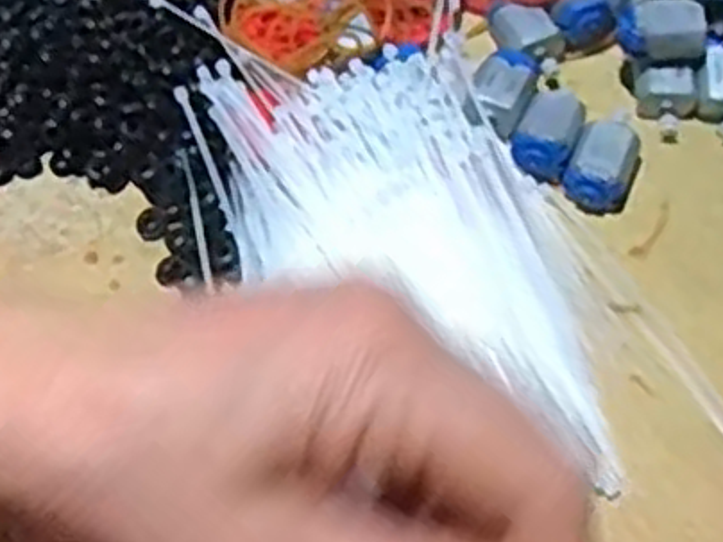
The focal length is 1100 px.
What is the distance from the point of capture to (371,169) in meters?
0.352

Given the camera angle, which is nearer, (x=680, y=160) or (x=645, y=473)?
(x=645, y=473)

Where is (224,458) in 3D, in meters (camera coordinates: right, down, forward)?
(-0.026, 0.035, 0.210)

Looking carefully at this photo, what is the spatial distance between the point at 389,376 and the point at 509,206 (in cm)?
15.7

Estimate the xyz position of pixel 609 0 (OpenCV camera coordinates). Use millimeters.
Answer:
(85, -93, 378)

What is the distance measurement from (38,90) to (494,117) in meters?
0.158

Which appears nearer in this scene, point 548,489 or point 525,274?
point 548,489

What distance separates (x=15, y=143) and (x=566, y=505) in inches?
9.57

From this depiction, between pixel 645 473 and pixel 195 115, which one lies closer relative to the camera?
pixel 645 473

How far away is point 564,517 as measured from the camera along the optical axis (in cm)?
21.8

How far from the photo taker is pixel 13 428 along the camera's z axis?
0.217m

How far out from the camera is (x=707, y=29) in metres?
0.363

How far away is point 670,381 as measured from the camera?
1.088 feet

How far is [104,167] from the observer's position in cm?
37.4

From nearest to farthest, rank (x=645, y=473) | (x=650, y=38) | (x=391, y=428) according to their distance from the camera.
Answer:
1. (x=391, y=428)
2. (x=645, y=473)
3. (x=650, y=38)

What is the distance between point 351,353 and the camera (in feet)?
0.694

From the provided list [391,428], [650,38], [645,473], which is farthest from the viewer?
[650,38]

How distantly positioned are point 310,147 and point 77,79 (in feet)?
0.284

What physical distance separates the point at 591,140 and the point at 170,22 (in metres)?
0.152

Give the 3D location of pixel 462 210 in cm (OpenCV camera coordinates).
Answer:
(3.2, -1.9, 35.0)

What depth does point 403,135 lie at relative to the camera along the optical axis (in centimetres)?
36.0

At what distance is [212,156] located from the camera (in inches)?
14.30

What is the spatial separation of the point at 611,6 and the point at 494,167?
7.3 cm
